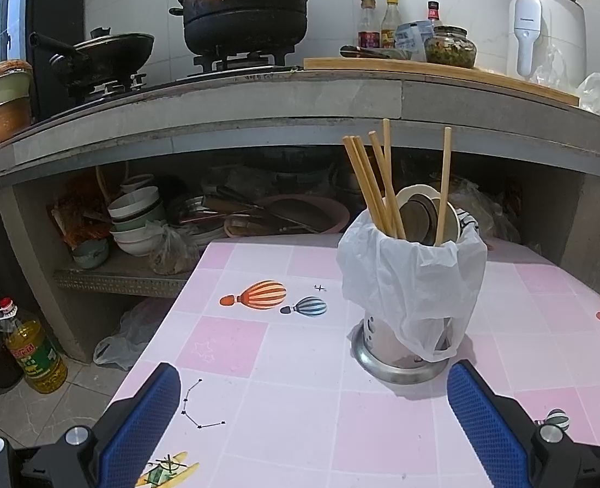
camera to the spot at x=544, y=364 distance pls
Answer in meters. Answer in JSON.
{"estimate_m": 0.317}
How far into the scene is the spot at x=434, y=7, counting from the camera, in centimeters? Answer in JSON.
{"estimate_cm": 72.3}
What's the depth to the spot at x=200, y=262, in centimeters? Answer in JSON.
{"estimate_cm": 54.9}
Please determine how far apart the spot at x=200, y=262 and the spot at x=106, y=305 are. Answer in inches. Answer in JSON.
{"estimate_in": 28.7}
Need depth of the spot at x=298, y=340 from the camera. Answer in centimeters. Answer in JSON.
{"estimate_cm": 39.8}
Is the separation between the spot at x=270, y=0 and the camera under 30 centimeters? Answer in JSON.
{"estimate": false}
